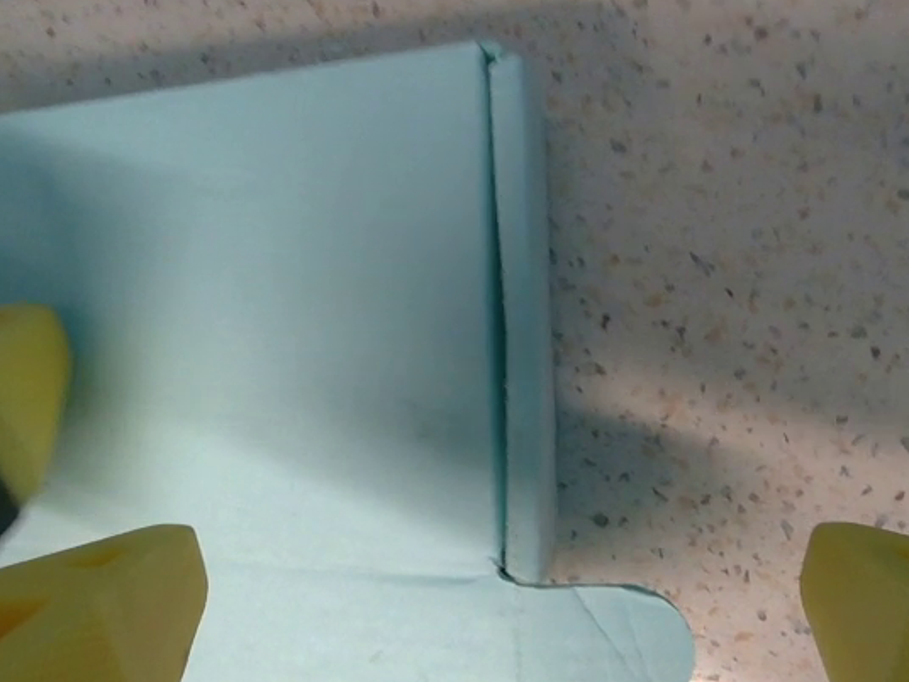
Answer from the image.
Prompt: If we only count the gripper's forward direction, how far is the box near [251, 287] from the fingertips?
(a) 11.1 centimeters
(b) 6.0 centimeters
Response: b

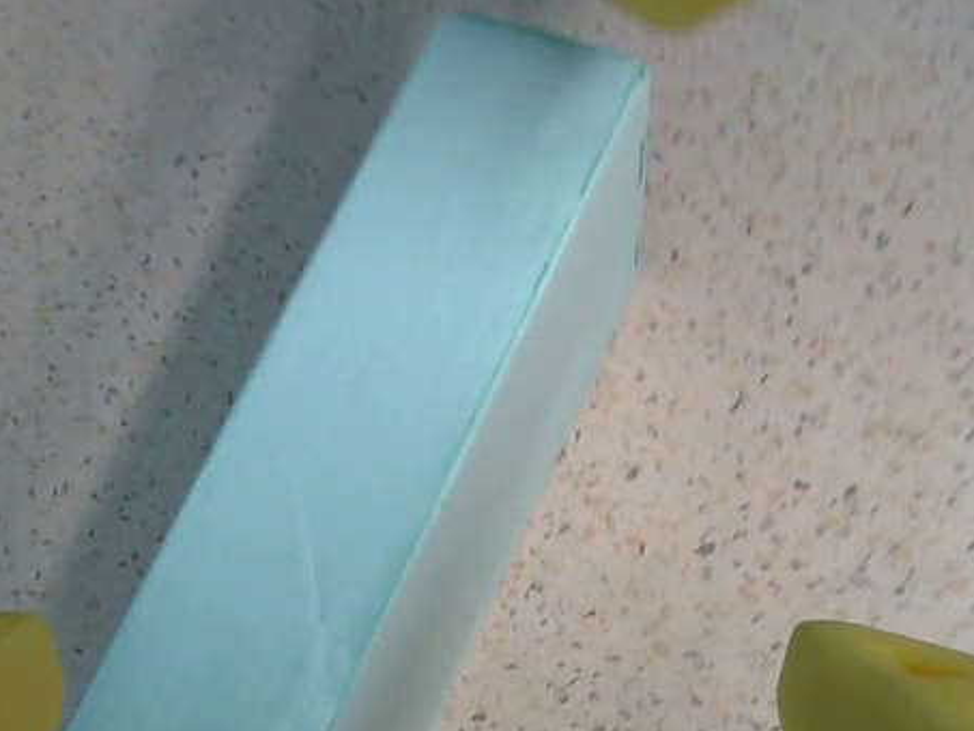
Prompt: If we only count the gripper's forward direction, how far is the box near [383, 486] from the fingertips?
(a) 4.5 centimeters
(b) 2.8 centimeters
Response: a

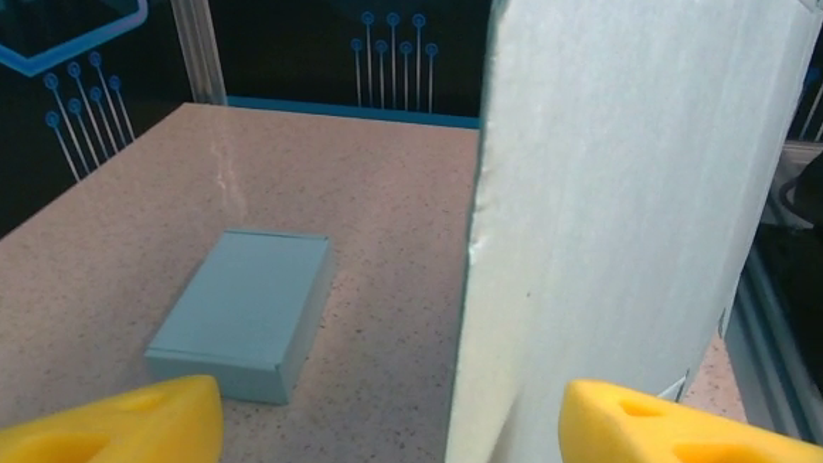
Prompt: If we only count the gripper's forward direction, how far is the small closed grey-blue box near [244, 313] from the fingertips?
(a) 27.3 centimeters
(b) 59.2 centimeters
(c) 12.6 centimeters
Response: a

